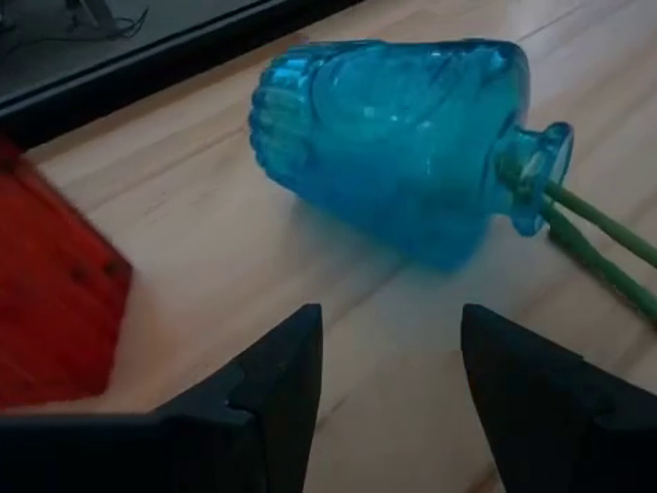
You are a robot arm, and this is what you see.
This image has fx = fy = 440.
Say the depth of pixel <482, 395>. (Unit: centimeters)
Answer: 9.0 centimeters
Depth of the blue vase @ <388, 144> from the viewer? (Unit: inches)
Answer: 4.7 inches
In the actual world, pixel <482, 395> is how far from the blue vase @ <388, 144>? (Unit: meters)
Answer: 0.067 meters
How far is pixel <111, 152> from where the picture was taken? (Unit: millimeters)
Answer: 217 millimeters
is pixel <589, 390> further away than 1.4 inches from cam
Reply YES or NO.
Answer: YES
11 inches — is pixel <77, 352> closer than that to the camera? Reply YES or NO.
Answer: YES
